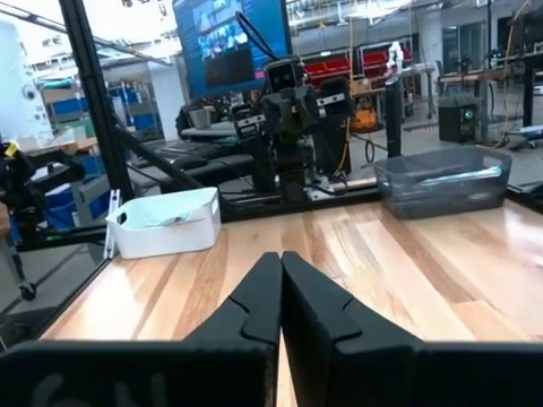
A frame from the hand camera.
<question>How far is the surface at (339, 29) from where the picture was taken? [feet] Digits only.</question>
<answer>15.1</answer>
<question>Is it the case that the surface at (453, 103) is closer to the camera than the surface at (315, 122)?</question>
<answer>nope</answer>
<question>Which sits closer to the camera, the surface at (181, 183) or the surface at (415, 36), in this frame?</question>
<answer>surface at (181, 183)</answer>
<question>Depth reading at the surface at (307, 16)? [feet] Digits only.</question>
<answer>14.8</answer>
